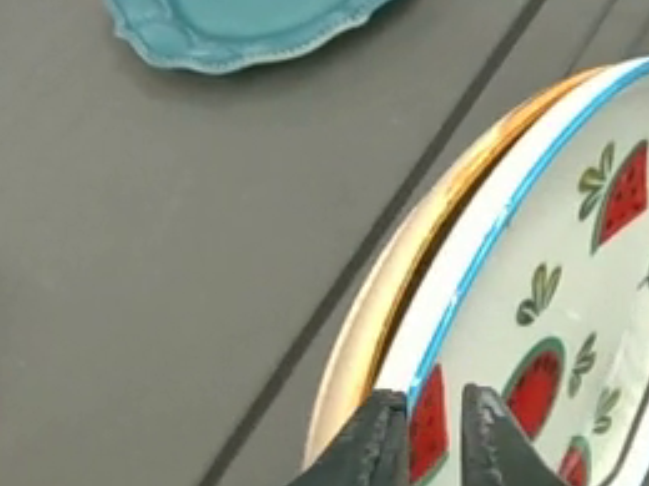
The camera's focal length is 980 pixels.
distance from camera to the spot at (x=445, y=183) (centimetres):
22.0
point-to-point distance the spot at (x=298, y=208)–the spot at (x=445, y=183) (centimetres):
27.5
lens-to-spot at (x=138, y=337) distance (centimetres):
48.1
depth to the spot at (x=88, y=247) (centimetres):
52.3
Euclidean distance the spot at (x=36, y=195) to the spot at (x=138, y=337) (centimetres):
12.5
